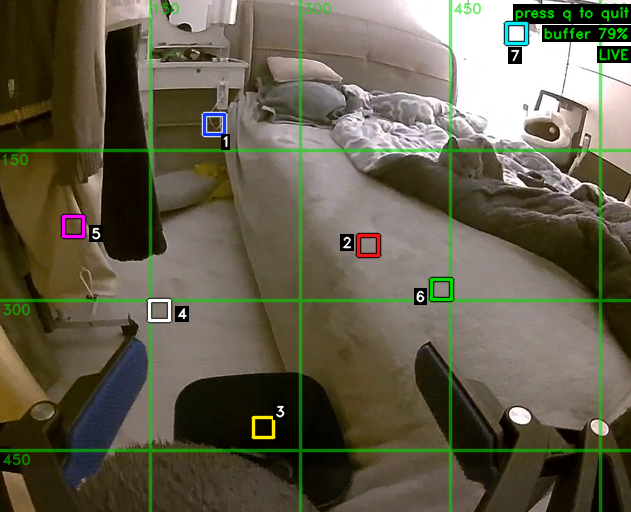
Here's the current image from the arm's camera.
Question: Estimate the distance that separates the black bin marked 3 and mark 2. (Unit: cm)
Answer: 36.4 cm.

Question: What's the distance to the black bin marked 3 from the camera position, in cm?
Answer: 53.6 cm.

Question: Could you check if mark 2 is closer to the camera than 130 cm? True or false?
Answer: True.

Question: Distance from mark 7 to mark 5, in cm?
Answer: 317.4 cm.

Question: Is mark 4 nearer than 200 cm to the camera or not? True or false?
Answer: True.

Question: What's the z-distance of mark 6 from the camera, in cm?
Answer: 45.2 cm.

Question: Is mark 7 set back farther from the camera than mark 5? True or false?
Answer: True.

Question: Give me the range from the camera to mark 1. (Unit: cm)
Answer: 164.9 cm.

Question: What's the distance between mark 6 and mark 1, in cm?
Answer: 158.1 cm.

